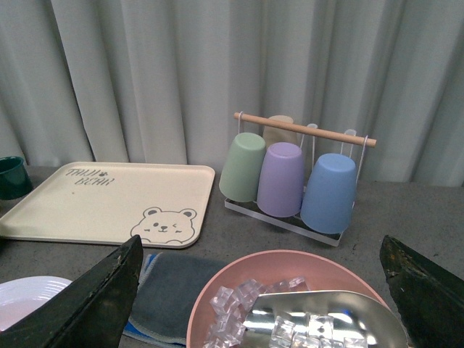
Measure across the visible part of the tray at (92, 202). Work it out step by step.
Actual span ~ 39.0 cm
Edge pixels: (24, 199), (206, 207)
Apparent span = sqrt((206 - 24)**2 + (207 - 199)**2) = 182 px
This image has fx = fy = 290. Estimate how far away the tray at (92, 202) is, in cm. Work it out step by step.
Depth = focal length * actual span / apparent span = 290 * 39.0 / 182 = 62.1 cm
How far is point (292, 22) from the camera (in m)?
0.531
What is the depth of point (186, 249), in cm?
48.5
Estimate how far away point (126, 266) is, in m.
0.085
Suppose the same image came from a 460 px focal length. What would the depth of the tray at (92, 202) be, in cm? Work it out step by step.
Depth = focal length * actual span / apparent span = 460 * 39.0 / 182 = 98.6 cm
